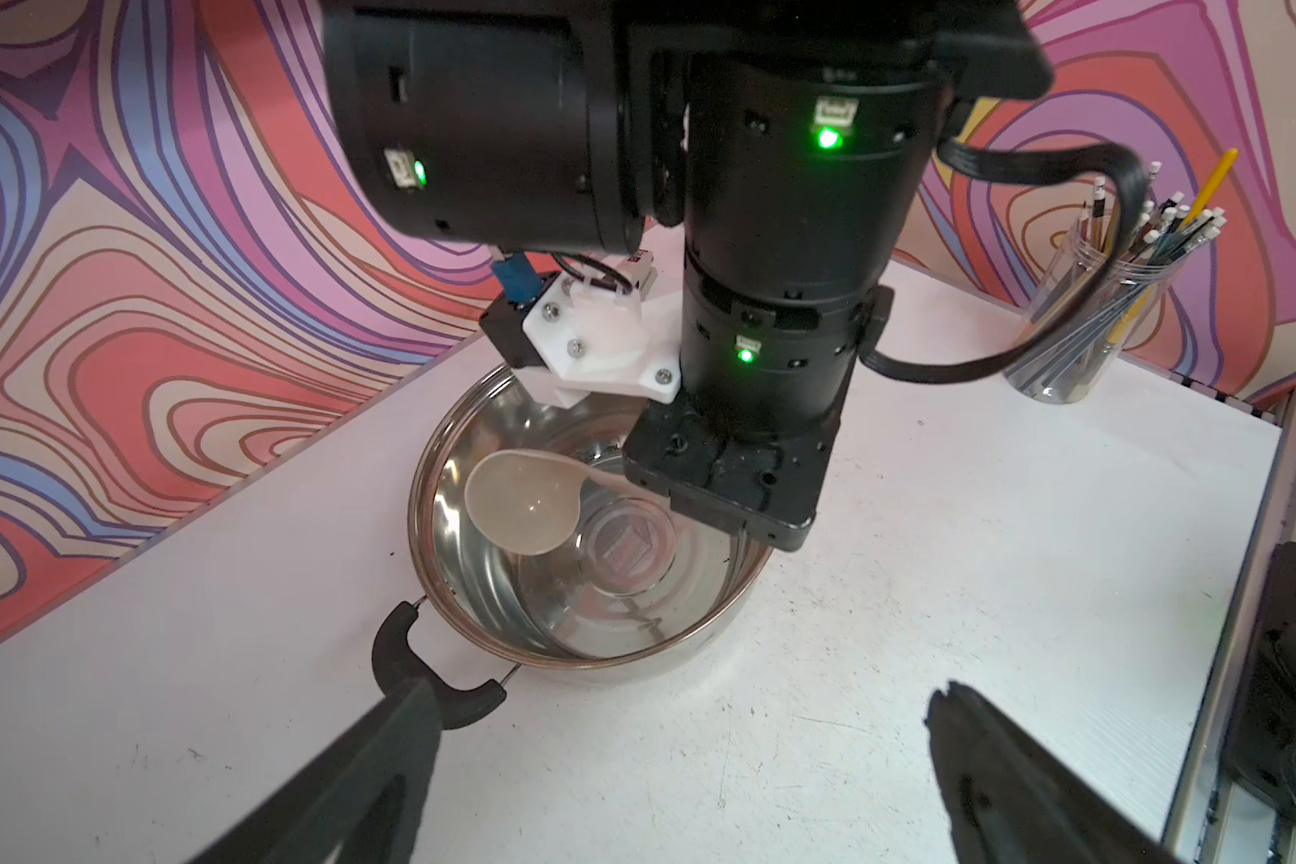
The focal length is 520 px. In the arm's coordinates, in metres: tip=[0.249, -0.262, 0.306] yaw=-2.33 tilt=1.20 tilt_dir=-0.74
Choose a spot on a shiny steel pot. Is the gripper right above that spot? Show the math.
Shiny steel pot: at (493, 600)
Where the gripper would land: (714, 857)
Offset right in the image ≈ -0.150 m
Offset up in the image ≈ 0.132 m
Image right, in the arm's axes = (cos(yaw), sin(yaw)) = (cos(-2.33), sin(-2.33)) = (-0.688, -0.725)
Image up, in the arm's axes = (-sin(yaw), cos(yaw)) = (0.725, -0.688)
Move = offset right × image right + offset up × image up = -0.150 × (-0.688, -0.725) + 0.132 × (0.725, -0.688) = (0.199, 0.018) m
New position = tip + move = (0.249, -0.262) + (0.199, 0.018) = (0.448, -0.244) m
Length of the move = √(0.199² + 0.018²) = 0.200 m
Lined up (within 0.02 m)? 0.200 ≥ 0.02, so no
